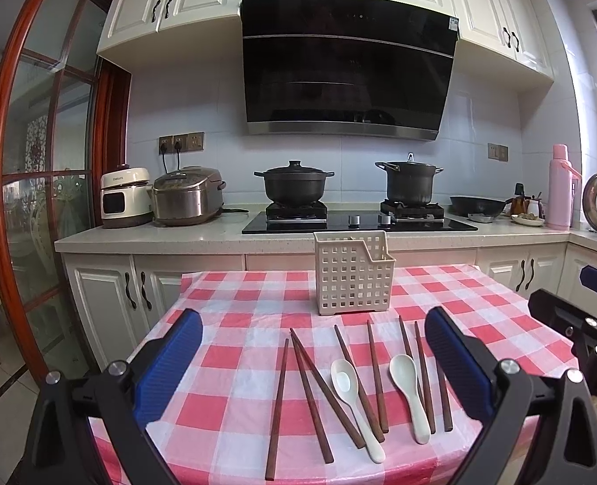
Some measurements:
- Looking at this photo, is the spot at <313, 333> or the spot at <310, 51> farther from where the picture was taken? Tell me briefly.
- The spot at <310, 51>, by depth.
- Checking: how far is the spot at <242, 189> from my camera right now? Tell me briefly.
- That's 50.8 in.
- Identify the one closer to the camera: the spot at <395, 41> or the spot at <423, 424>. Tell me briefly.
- The spot at <423, 424> is nearer.
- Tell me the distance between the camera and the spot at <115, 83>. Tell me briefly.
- I'd say 42.1 in.
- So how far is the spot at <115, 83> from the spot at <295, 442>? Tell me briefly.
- I'd say 68.1 in.
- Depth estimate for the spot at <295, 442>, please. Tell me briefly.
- Estimated at 9.0 in.
